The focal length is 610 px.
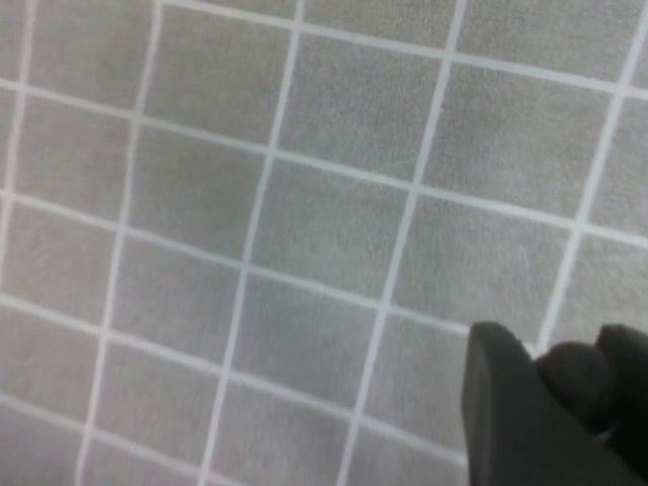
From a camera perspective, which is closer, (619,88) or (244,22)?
(619,88)

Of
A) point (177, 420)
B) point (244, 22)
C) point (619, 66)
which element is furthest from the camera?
point (177, 420)

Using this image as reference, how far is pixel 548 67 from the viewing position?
174 millimetres

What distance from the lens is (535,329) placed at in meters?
0.185

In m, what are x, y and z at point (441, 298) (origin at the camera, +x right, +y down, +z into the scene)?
(0.039, 0.015, 0.191)

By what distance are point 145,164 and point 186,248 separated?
0.105ft

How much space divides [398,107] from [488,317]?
0.228 ft

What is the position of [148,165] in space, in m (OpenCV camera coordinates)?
(-0.057, -0.029, 0.210)

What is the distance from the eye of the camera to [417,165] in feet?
0.613

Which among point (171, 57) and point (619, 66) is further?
point (171, 57)

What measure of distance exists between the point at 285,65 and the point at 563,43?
0.082 meters

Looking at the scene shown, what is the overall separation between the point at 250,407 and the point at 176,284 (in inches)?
1.98

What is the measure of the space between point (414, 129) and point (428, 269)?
43 millimetres

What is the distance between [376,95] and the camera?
187 mm

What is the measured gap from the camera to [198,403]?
21.8 cm

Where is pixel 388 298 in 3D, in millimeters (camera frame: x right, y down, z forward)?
(23, 16, 195)

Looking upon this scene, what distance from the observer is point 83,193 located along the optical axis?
218 mm

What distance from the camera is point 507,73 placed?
177mm

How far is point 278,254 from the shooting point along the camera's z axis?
0.665 ft

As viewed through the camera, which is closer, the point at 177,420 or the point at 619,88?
the point at 619,88

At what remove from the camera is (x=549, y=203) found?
0.179 metres

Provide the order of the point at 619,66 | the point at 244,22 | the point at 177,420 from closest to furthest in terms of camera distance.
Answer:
the point at 619,66, the point at 244,22, the point at 177,420

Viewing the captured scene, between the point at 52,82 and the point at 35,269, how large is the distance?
6.8 centimetres
